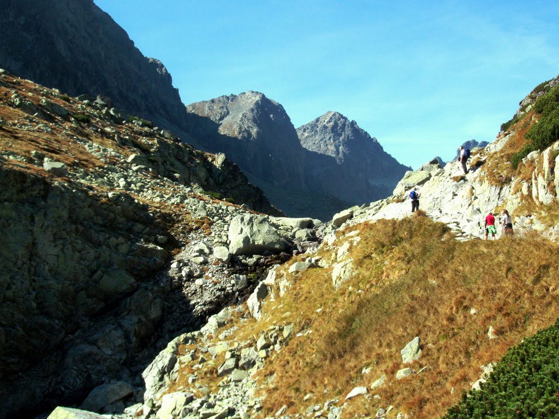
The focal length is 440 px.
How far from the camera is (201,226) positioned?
31016 millimetres

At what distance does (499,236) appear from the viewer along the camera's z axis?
63.5 feet

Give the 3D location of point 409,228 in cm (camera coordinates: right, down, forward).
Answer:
(670, 97, 2258)

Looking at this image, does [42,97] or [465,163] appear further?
[42,97]

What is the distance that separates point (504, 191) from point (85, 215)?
23654mm

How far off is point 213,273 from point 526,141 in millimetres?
19925

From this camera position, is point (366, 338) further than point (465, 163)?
No

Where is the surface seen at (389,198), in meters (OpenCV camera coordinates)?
(8.47, -0.86, 33.81)

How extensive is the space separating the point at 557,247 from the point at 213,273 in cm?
1731

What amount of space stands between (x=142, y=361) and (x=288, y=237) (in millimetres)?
14652

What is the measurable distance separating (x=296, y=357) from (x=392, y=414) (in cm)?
619

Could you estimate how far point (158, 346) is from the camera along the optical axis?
71.6ft

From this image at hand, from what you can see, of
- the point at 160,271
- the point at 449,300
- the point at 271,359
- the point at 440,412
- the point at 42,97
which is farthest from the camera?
the point at 42,97

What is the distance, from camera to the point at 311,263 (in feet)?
80.3

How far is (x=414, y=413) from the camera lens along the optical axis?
1137 centimetres

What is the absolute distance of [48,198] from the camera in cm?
2442

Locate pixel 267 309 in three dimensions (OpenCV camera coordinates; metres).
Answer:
(-0.58, 4.98, 21.84)

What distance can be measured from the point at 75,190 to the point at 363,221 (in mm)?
18126

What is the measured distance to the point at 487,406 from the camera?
32.3 ft

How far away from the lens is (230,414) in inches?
623

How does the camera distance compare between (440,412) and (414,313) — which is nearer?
(440,412)

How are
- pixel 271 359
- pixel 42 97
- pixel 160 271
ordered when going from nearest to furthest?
1. pixel 271 359
2. pixel 160 271
3. pixel 42 97

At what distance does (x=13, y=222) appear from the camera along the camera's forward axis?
2220 centimetres
